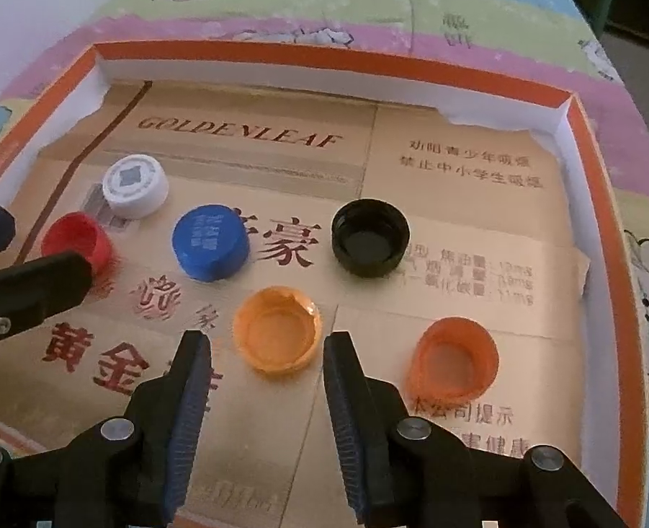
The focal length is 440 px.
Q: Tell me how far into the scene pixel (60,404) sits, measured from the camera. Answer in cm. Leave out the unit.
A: 14
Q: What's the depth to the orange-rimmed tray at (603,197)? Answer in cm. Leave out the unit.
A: 17
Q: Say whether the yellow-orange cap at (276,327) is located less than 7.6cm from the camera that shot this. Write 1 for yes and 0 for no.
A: 0
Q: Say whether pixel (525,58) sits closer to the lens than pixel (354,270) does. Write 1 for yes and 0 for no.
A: 0
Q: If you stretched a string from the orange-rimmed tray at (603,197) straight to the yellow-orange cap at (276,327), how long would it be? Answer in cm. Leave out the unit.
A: 15
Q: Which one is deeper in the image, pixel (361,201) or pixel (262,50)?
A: pixel (262,50)
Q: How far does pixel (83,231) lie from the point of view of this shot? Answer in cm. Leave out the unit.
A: 17
